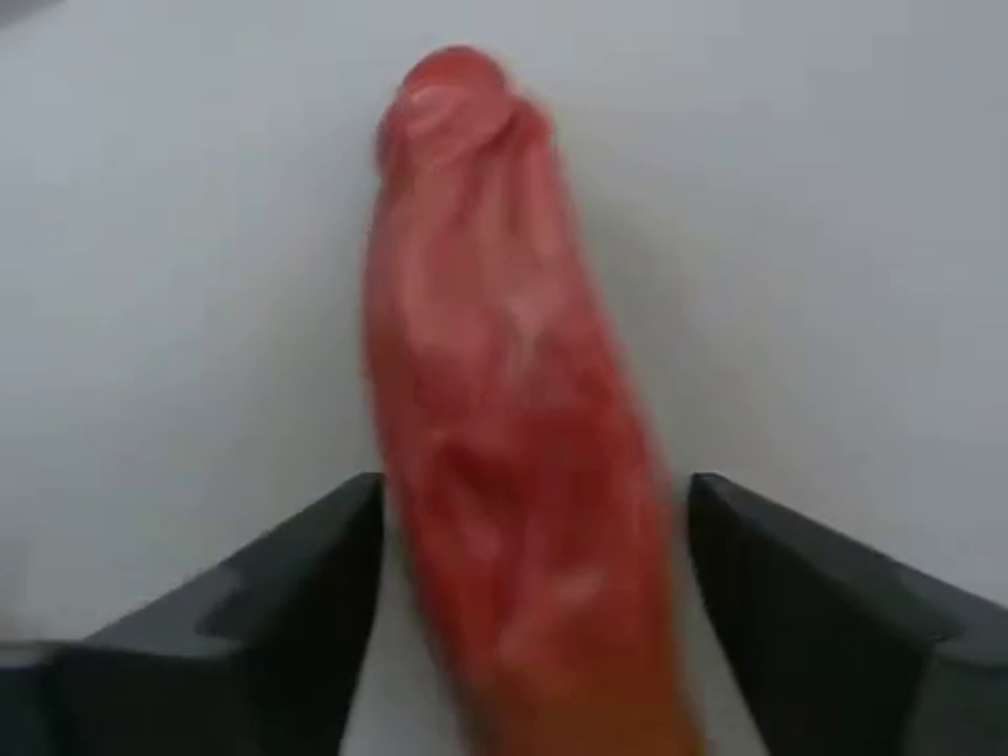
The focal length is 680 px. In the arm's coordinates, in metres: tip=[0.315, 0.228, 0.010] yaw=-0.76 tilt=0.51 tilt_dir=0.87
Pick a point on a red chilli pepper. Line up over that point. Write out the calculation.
Red chilli pepper: at (509, 421)
Where the gripper would land: (539, 502)
Offset right in the picture ≈ -0.006 m
Offset up in the picture ≈ 0.009 m
Picture right, in the arm's axes = (cos(yaw), sin(yaw)) = (cos(-0.76), sin(-0.76)) = (0.725, -0.689)
Picture up, in the arm's axes = (-sin(yaw), cos(yaw)) = (0.689, 0.725)
Move = offset right × picture right + offset up × picture up = -0.006 × (0.725, -0.689) + 0.009 × (0.689, 0.725) = (0.002, 0.011) m
Target = tip + move = (0.315, 0.228) + (0.002, 0.011) = (0.317, 0.239) m
Distance to move = √(0.002² + 0.011²) = 0.011 m
Lined up to begin with (within 0.02 m)? 0.011 < 0.02, so yes
